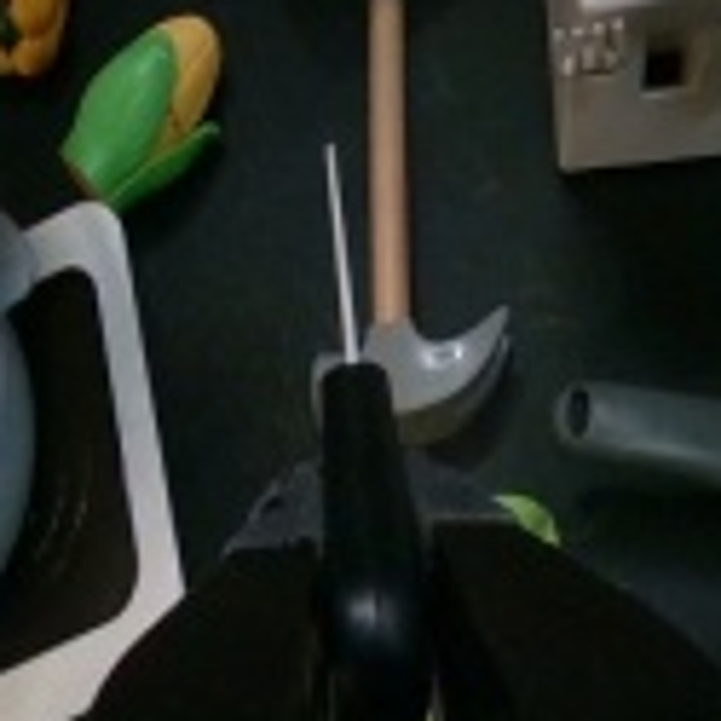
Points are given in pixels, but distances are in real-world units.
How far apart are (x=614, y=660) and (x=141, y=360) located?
0.901 feet

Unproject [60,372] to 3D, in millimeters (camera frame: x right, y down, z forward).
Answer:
(-117, 3, 349)

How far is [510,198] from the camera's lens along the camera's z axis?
0.368 metres

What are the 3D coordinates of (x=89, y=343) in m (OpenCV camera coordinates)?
(-0.106, -0.005, 0.349)

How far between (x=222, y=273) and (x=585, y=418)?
6.35 inches

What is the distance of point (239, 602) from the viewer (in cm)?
9.7

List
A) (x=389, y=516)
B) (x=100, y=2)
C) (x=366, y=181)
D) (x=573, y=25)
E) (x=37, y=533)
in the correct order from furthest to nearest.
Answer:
(x=100, y=2) > (x=366, y=181) > (x=37, y=533) > (x=573, y=25) > (x=389, y=516)

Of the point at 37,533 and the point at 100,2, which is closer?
the point at 37,533

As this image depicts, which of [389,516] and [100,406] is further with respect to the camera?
[100,406]

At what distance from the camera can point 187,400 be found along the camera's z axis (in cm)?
36.7

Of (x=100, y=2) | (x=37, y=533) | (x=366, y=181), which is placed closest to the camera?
(x=37, y=533)

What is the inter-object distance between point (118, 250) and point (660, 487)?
0.705 feet

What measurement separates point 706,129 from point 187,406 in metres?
0.214

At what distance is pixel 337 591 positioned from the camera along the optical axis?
10.3cm

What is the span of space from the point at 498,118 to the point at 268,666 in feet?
1.041

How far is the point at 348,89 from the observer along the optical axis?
40.1 centimetres

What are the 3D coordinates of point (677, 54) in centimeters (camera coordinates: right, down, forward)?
(10.6, -7.7, 31.1)

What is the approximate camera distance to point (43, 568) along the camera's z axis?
32.4 centimetres

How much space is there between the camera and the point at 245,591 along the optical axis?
0.099m

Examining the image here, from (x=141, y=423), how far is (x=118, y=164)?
0.092 meters

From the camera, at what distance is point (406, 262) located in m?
0.354

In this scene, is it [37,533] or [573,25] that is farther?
[37,533]

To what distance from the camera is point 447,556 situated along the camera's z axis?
0.347ft
